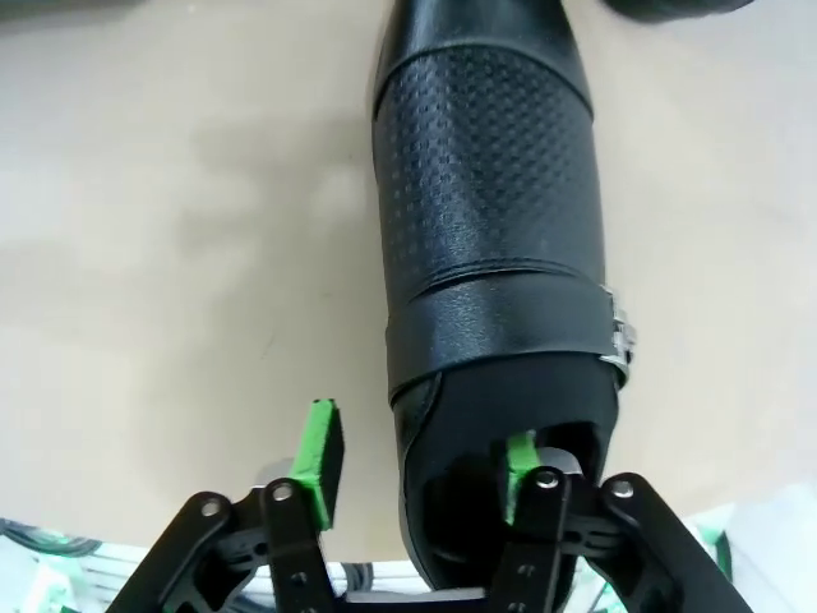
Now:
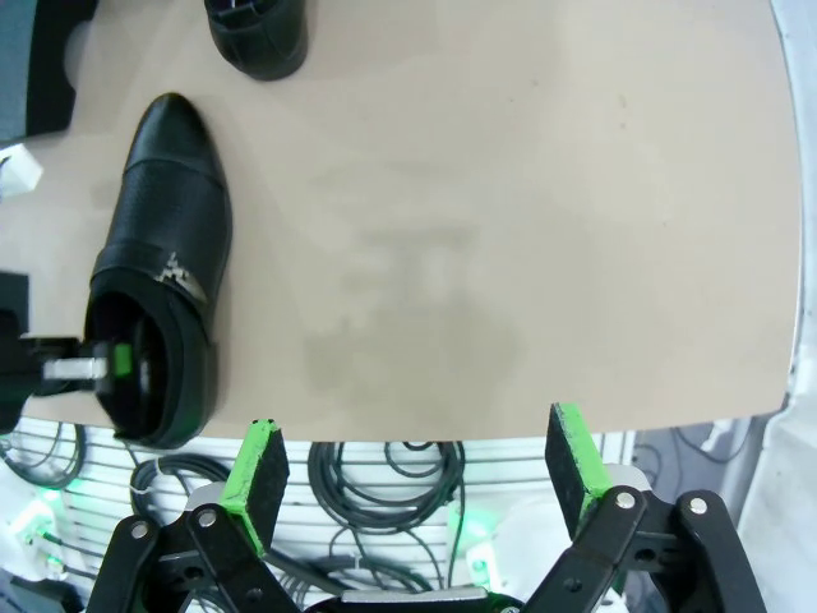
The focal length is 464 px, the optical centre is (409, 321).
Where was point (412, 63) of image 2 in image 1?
[773, 74]
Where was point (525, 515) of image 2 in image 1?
hidden
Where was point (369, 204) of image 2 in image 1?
[724, 252]
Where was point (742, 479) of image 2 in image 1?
hidden
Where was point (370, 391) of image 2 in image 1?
[660, 478]
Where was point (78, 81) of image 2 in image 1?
out of view
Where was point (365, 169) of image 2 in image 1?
[728, 202]
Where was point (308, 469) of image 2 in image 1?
hidden
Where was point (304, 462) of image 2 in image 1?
hidden
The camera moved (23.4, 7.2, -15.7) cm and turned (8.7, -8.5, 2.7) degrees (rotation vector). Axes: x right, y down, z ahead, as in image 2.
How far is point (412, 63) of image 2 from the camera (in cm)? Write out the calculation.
Match in image 1: (773, 74)
Lens distortion: too large to triangulate
Depth ≈ 32.8 cm
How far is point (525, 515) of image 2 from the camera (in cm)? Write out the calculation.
Match in image 1: hidden, so can't triangulate
Depth ≈ 52.2 cm
